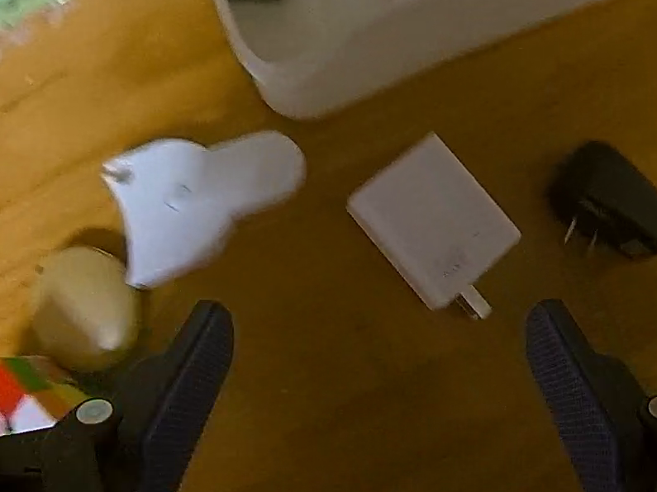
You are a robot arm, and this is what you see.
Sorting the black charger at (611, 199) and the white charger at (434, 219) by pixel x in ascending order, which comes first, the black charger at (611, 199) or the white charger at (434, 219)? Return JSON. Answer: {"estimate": "the white charger"}
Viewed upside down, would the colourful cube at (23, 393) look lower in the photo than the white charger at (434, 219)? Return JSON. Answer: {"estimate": "no"}
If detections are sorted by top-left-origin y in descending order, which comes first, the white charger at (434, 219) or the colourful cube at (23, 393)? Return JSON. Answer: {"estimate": "the colourful cube"}
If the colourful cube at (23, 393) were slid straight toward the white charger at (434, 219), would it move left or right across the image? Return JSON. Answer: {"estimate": "right"}
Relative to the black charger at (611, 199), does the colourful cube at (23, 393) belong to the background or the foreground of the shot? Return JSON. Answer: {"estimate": "the foreground"}
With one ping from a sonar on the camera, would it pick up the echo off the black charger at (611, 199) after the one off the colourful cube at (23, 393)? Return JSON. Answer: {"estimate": "yes"}
